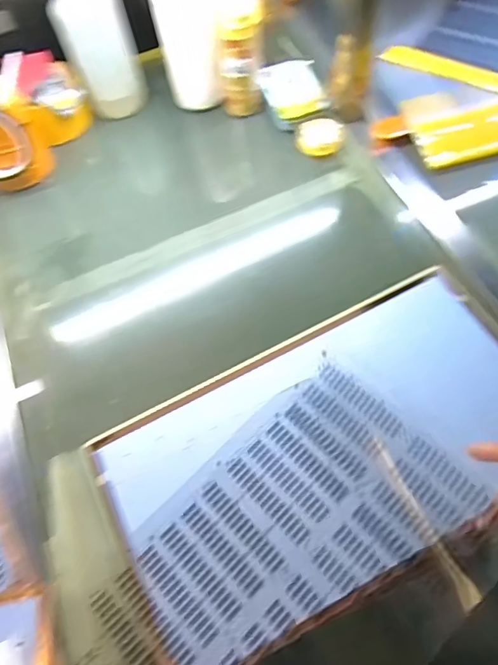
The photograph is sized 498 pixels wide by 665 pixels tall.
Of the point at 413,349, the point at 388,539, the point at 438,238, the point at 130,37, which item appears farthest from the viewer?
the point at 130,37

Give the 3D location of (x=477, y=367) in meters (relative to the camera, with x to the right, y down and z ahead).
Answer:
(0.218, 0.033, 0.467)

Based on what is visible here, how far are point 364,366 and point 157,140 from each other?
1.488 feet

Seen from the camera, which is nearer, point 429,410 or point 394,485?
point 394,485

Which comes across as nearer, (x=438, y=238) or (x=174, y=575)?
(x=174, y=575)

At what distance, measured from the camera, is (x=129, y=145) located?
70.9cm

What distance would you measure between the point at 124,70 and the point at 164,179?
0.162 meters

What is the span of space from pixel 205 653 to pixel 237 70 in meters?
0.603

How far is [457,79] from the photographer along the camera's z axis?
2.023ft

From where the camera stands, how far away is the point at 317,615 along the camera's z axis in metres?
0.375

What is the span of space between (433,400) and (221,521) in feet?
0.766

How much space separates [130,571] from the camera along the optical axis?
1.322ft

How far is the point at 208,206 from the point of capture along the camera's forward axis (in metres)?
0.787

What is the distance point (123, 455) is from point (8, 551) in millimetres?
119

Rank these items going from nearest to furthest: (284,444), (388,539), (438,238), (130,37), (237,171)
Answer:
(388,539) < (284,444) < (438,238) < (130,37) < (237,171)

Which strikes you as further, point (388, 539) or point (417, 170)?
point (417, 170)

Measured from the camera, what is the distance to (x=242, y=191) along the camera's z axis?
764 millimetres

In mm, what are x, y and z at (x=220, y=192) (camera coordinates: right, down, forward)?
(-45, -219, 772)

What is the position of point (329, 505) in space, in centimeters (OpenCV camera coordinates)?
(6.7, 14.5, 41.2)

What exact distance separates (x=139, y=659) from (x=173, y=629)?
0.031 m

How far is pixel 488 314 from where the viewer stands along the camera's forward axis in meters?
0.480

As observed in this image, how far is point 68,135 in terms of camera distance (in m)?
0.640

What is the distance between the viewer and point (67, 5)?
0.562 m
